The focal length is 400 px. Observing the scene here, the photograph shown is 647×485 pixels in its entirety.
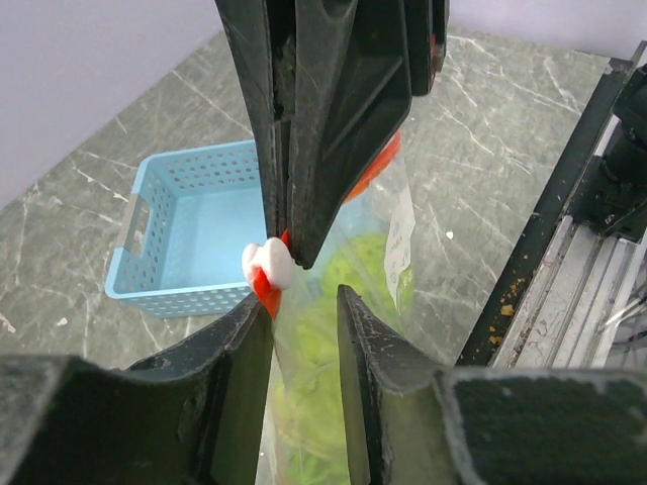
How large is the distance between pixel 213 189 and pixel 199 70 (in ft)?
1.10

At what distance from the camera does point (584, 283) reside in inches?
16.90

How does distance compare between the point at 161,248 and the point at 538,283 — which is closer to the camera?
the point at 538,283

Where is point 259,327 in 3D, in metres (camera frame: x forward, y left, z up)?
(0.108, 0.017, -0.022)

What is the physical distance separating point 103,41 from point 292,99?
709 millimetres

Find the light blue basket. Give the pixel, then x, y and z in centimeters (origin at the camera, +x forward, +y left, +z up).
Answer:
(192, 232), at (54.5, 17.9, 1.7)

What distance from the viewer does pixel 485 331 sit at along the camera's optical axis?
433mm

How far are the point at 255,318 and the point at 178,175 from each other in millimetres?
493

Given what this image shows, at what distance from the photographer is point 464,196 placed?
514 mm

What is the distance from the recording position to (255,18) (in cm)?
10.9

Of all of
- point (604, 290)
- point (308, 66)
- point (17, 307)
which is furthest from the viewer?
point (17, 307)

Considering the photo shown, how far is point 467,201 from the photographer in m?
0.51

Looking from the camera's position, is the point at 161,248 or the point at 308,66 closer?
the point at 308,66

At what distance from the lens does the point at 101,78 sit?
677mm

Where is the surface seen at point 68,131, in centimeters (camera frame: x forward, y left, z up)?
(67.0, 43.5, 19.4)

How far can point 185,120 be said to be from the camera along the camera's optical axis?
685 mm

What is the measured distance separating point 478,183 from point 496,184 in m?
0.02

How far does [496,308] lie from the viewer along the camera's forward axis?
0.45 m
